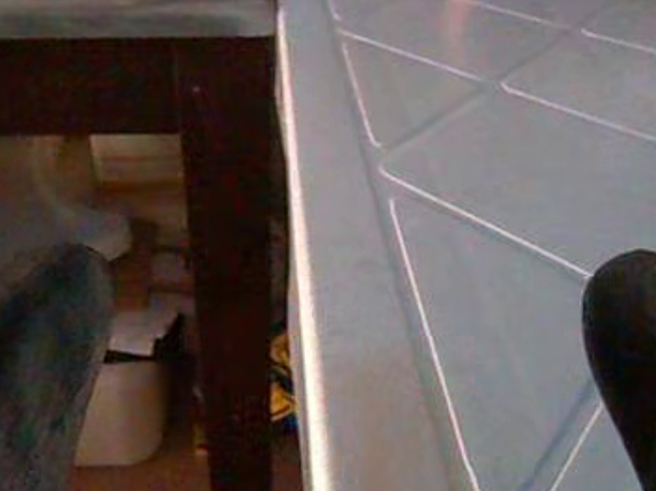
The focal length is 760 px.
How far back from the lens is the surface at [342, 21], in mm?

about 418 mm

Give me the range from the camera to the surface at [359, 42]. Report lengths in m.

about 0.389 m

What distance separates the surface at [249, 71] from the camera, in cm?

about 44.5 cm

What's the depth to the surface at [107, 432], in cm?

about 90.5 cm

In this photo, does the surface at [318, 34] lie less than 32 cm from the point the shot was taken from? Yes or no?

no

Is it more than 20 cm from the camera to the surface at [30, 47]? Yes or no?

yes

